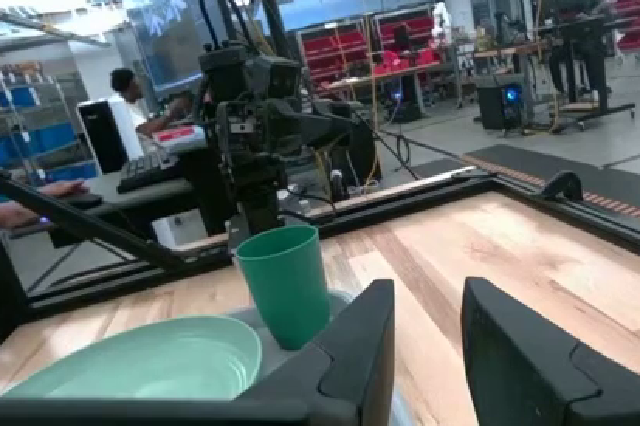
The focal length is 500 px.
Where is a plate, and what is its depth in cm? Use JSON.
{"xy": [186, 358], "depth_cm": 50.2}
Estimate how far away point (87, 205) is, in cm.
115.5
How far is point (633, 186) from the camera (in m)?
3.628
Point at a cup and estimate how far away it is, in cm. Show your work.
Pixel: (279, 259)
Edge pixels: (253, 299), (324, 276)
Apparent size = sqrt((324 - 253)^2 + (299 - 276)^2) = 75 px
Physical size ≈ 6.9 cm
Depth = focal length * physical size / apparent size = 500 * 6.9 / 75 = 46.0 cm
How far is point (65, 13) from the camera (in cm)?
474.7
